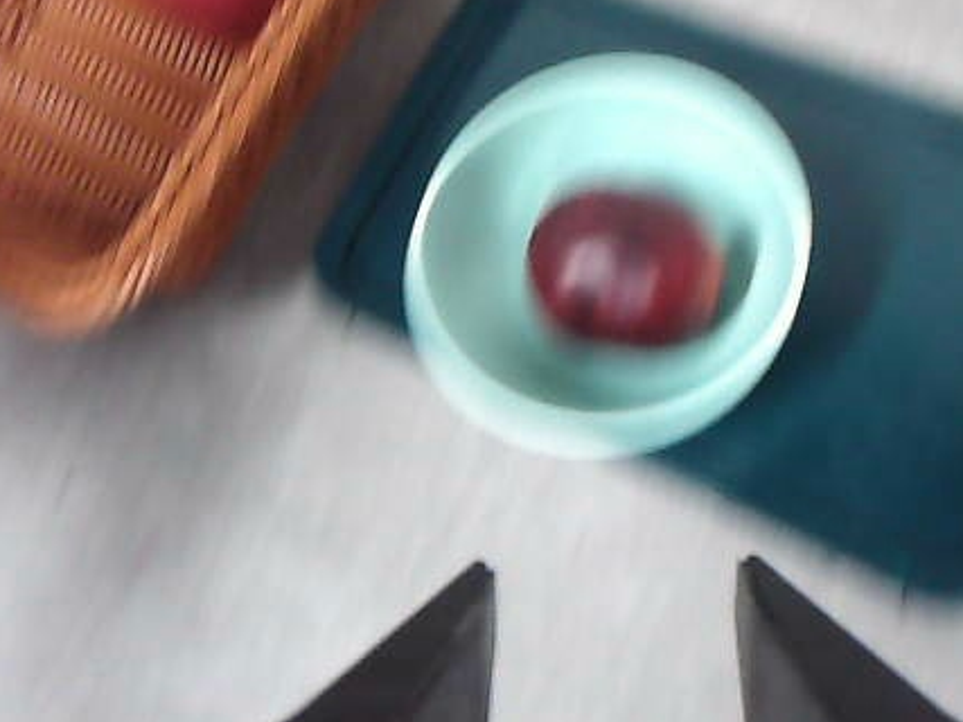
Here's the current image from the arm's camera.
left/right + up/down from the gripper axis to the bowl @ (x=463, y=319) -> 4.7 cm left and 3.6 cm down
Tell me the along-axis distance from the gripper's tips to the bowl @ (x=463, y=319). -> 19.9 cm
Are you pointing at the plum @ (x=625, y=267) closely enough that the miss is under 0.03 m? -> yes
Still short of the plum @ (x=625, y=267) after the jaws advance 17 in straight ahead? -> no
